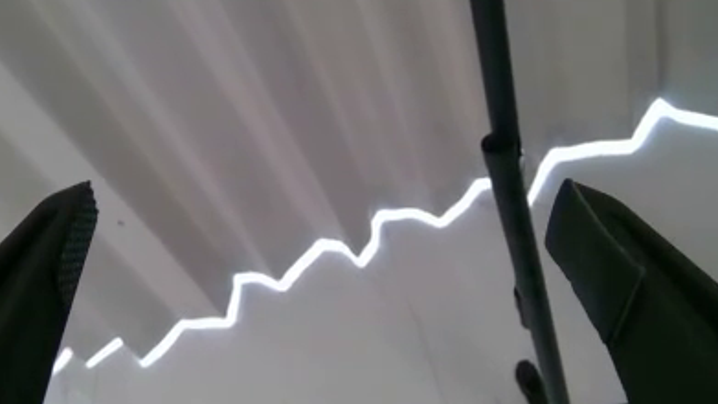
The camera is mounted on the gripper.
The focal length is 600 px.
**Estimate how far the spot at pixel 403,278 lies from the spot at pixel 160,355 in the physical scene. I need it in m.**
0.60 m

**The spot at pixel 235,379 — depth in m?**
1.27 m

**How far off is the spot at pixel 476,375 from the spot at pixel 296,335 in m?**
0.39 m

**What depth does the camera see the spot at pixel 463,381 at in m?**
1.13 m

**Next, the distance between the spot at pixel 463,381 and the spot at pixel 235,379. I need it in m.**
0.48 m

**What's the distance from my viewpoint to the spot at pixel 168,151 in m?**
1.21 m

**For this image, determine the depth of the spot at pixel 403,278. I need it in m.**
1.32 m

